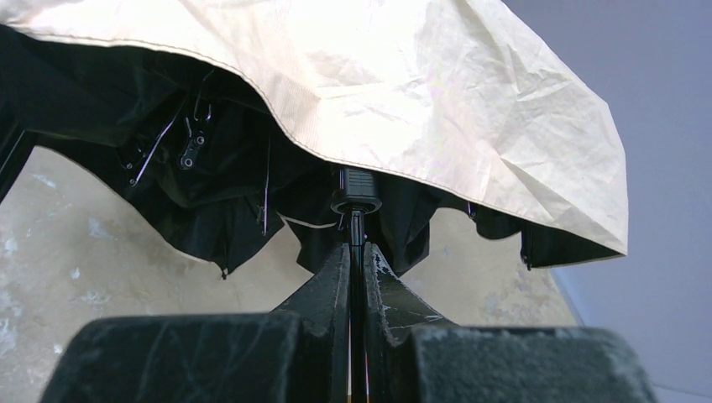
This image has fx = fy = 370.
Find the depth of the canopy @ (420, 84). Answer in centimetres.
It's about 16.3 centimetres away.
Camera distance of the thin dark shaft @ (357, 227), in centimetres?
Depth: 13.5 centimetres.
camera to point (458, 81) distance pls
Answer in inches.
The depth is 7.0 inches.
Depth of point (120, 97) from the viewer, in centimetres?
Its depth is about 14.0 centimetres.
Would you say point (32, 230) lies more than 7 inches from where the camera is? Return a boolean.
true
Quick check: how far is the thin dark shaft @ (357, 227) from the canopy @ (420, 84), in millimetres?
Just about 74 millimetres.
